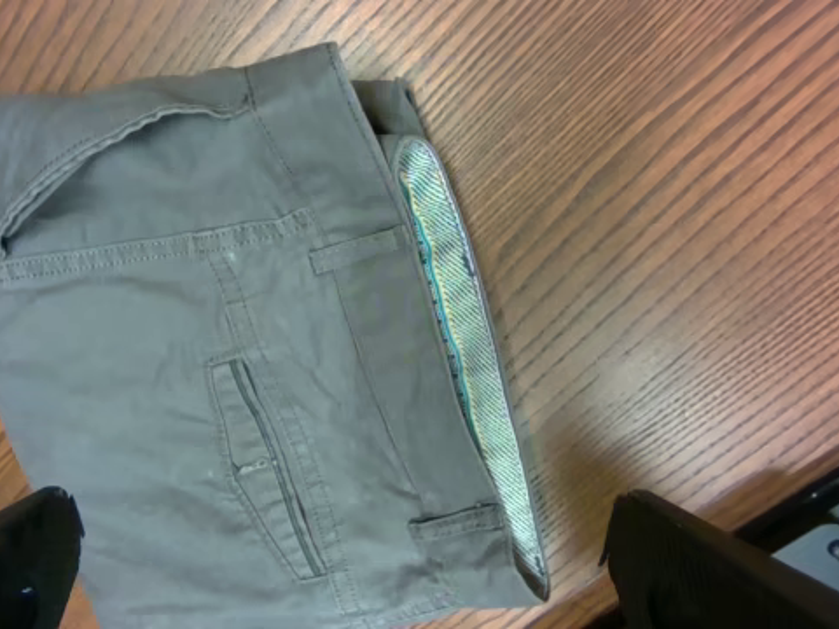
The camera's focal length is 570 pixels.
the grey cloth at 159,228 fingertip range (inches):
9
